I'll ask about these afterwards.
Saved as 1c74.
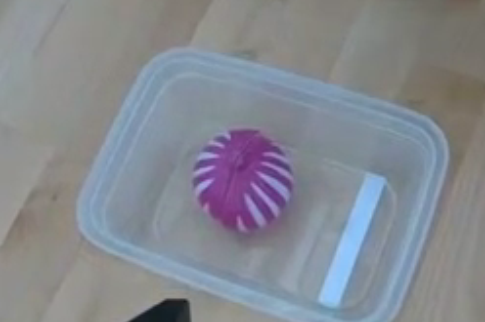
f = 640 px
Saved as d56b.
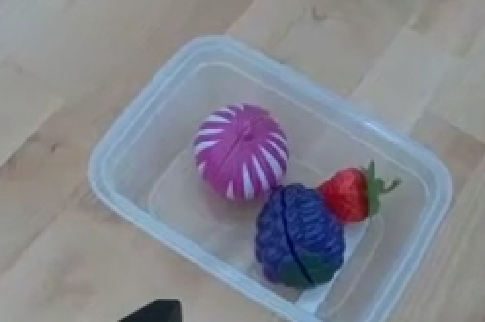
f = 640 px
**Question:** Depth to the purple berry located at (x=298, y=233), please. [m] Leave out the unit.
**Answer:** 0.334

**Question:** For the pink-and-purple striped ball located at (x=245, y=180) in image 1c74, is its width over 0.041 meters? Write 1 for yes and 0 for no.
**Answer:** 1

